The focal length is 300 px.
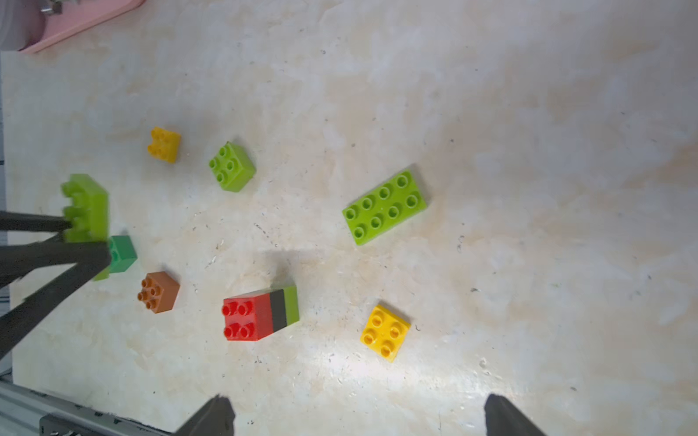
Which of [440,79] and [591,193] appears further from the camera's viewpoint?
[440,79]

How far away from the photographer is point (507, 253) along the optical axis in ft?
0.671

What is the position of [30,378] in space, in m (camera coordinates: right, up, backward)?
(-0.506, -0.239, -0.474)

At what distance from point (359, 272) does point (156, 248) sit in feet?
0.858

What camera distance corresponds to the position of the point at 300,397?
0.273 m

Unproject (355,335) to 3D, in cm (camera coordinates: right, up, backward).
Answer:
(0.6, -9.6, -25.1)

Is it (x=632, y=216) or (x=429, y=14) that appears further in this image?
(x=429, y=14)

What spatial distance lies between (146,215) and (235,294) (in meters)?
0.160

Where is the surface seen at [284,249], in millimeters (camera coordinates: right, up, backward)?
(-61, -29, -283)

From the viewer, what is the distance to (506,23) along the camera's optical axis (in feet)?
0.689

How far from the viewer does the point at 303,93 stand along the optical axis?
0.913 ft

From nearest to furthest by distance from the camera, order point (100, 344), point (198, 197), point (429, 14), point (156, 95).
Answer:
point (429, 14)
point (198, 197)
point (156, 95)
point (100, 344)

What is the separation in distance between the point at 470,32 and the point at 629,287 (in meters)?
0.192

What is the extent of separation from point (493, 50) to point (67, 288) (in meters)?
0.315

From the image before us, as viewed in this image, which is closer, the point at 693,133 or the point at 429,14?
the point at 693,133

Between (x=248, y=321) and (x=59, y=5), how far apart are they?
49.7 cm

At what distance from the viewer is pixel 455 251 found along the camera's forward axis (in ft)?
0.719

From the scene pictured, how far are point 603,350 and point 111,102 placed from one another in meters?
0.558

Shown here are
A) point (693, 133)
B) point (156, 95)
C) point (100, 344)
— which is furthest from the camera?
point (100, 344)

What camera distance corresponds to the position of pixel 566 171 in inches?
7.55

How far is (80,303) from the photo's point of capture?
1.380 ft

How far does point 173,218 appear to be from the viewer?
34.8 centimetres

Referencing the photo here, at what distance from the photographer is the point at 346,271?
0.840 feet
